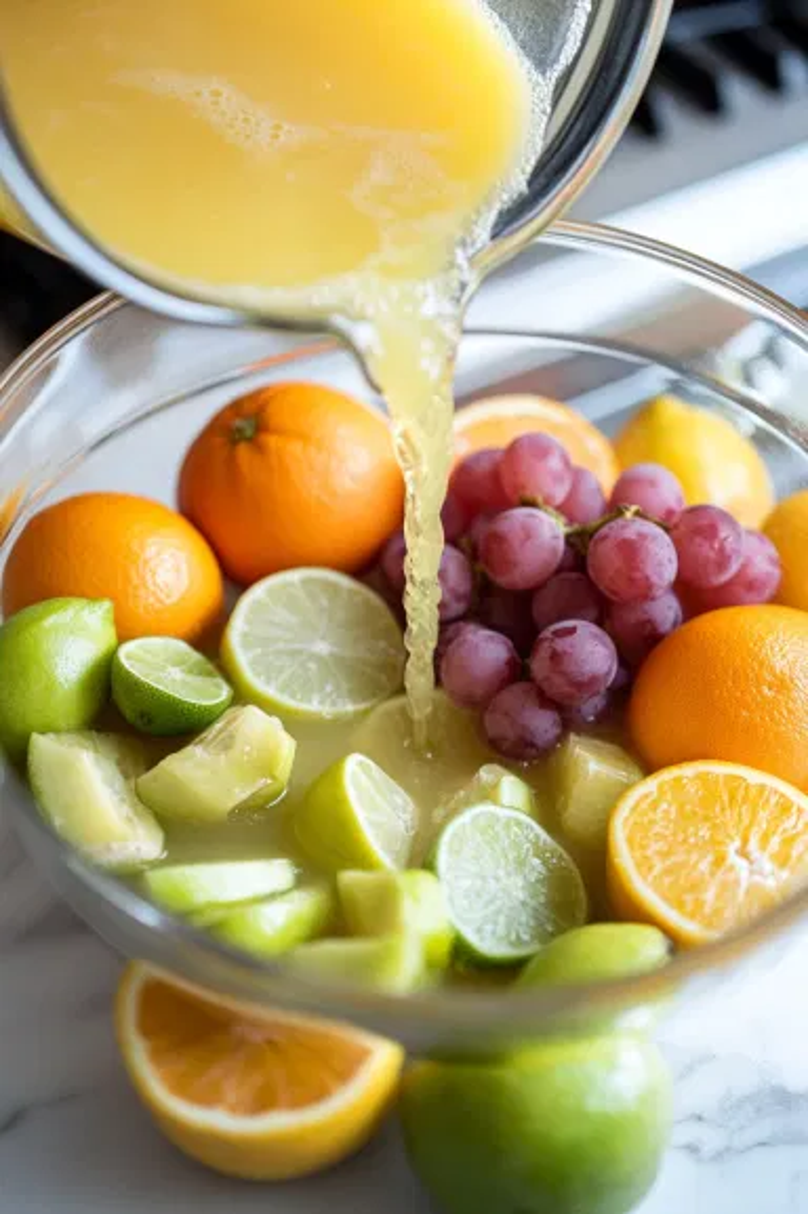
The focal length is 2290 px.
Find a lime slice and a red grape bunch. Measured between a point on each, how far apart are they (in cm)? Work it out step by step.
Lime slice: at (314, 644), depth ≈ 72.0 cm
Red grape bunch: at (571, 585), depth ≈ 70.6 cm
Offset across the image ≈ 8.2 cm
Depth offset = 72.0 − 70.6 = 1.4 cm
Distance = √(offset across the image² + depth offset²) = √(8.2² + 1.4²) = 8.3 cm
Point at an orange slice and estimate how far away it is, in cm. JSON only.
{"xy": [251, 1078], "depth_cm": 61.1}
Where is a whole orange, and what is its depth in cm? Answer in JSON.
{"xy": [293, 482], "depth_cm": 72.5}
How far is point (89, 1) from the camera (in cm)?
56.6
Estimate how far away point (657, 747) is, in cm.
68.3
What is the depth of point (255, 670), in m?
0.708
